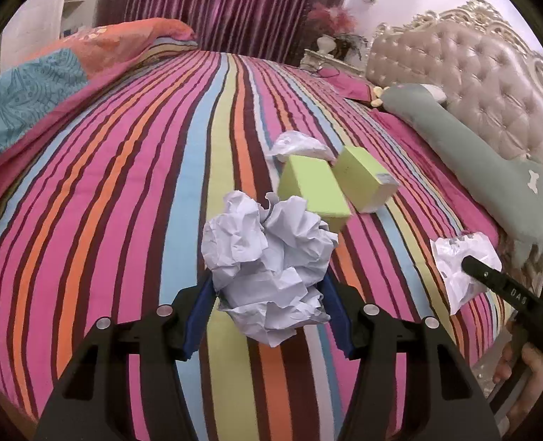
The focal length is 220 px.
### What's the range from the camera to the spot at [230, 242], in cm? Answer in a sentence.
In camera coordinates, the spot at [230, 242] has a depth of 8.4 cm.

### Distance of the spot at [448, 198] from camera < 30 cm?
No.

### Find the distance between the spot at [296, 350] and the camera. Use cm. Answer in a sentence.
The estimated depth of the spot at [296, 350] from the camera is 15.2 cm.

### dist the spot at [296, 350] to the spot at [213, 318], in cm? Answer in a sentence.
The Euclidean distance from the spot at [296, 350] to the spot at [213, 318] measures 7.1 cm.

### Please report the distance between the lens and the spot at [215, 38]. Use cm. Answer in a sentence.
From the viewpoint of this photo, the spot at [215, 38] is 177.2 cm away.

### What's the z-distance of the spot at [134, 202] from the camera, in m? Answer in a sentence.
The spot at [134, 202] sits 0.197 m from the camera.

